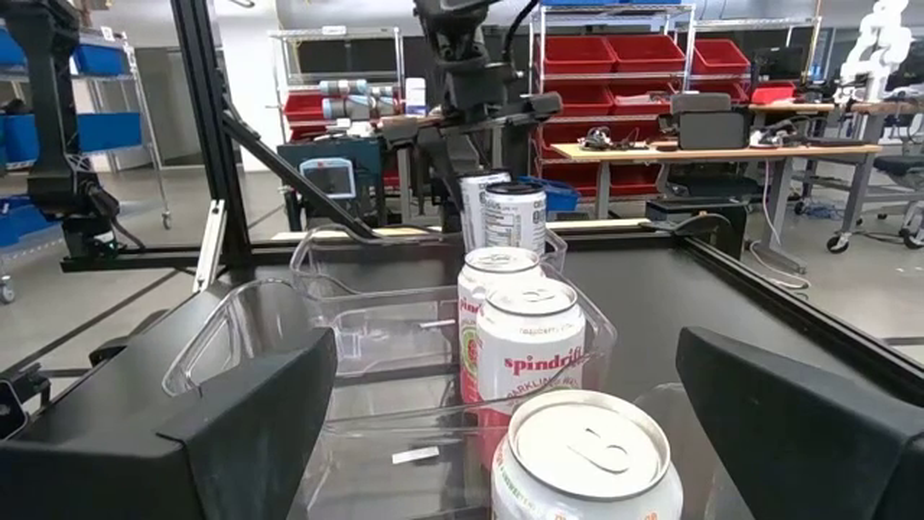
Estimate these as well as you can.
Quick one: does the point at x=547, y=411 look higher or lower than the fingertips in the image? lower
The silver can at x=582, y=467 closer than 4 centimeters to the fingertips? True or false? false
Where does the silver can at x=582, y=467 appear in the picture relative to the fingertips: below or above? below
